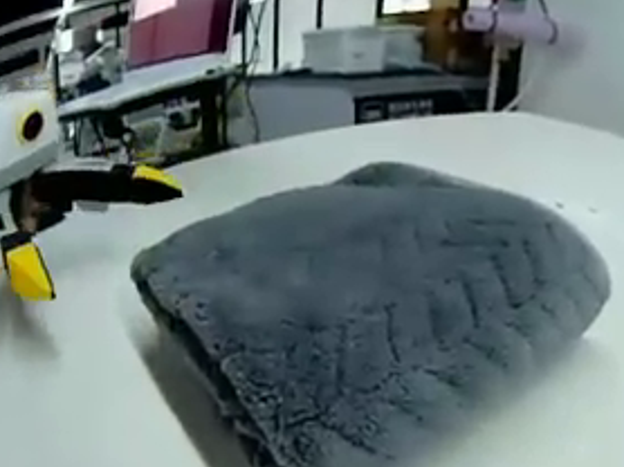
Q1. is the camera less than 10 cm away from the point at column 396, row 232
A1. no

